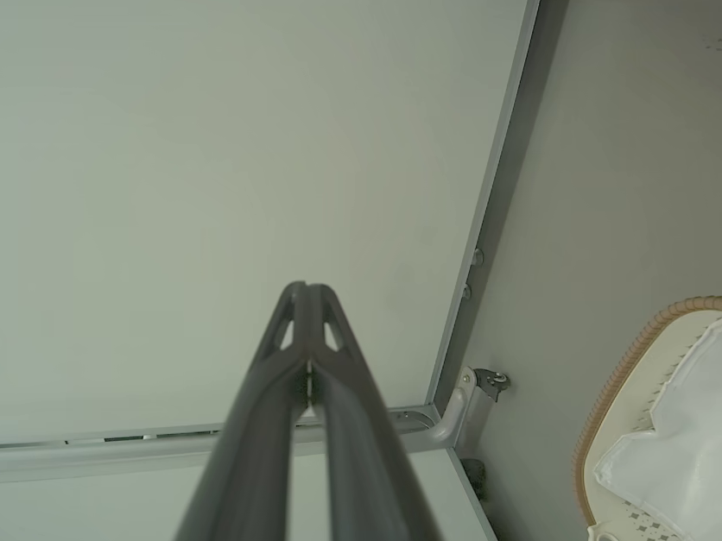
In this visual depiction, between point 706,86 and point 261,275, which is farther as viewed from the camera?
point 261,275

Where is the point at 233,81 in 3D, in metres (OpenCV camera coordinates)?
(-0.190, -0.285, 0.625)

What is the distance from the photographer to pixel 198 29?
58.0cm

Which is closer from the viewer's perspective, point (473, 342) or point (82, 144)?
point (82, 144)

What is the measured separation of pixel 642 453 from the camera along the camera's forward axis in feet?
1.557

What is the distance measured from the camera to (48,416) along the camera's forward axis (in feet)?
2.726

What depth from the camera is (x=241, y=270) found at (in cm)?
78.2

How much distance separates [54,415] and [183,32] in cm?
83.3

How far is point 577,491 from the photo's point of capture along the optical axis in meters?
0.490

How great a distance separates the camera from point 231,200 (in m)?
0.713

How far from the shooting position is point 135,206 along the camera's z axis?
2.186 ft

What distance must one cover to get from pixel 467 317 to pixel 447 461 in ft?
1.103

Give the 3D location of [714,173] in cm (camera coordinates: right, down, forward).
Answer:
(38.8, -10.6, 51.8)

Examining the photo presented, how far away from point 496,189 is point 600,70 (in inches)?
10.35

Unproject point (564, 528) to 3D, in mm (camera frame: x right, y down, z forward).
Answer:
(347, 442, 743)

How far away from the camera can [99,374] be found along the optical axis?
2.658 feet

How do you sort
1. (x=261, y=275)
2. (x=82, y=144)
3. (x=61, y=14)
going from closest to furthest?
(x=61, y=14), (x=82, y=144), (x=261, y=275)

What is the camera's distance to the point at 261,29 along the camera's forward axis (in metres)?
0.603

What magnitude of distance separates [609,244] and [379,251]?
0.365 metres

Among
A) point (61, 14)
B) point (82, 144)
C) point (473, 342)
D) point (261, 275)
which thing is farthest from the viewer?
point (473, 342)

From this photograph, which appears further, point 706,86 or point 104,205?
point 104,205

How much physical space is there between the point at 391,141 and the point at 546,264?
0.345m

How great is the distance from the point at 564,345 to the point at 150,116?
0.761 m
